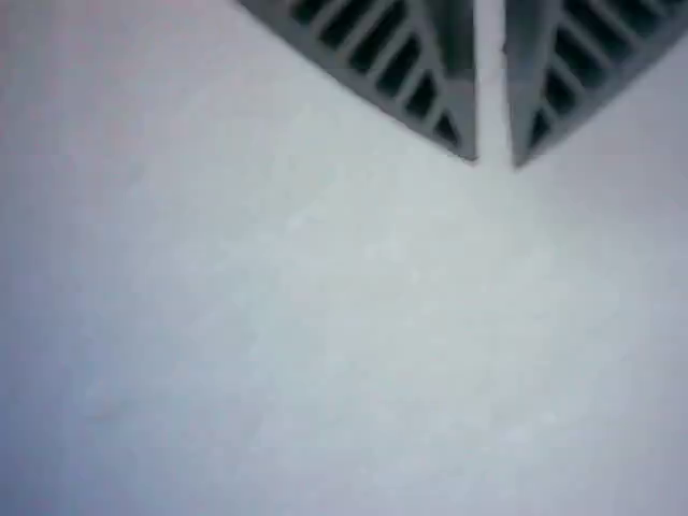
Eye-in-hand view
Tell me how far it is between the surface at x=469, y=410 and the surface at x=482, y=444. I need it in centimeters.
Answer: 1.1 centimeters.
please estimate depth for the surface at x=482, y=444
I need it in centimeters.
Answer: 15.5 centimeters.
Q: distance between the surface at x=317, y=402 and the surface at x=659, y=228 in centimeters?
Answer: 13.7 centimeters.
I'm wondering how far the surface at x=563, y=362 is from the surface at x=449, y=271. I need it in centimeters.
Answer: 4.8 centimeters.
